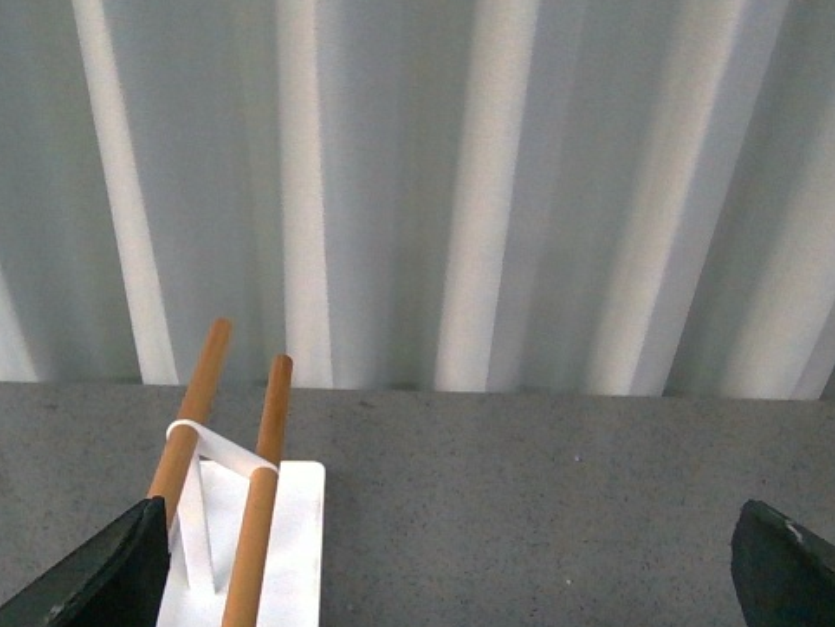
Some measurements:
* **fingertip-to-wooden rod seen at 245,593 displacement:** Left by 0.066 m, then down by 0.154 m, then forward by 0.131 m
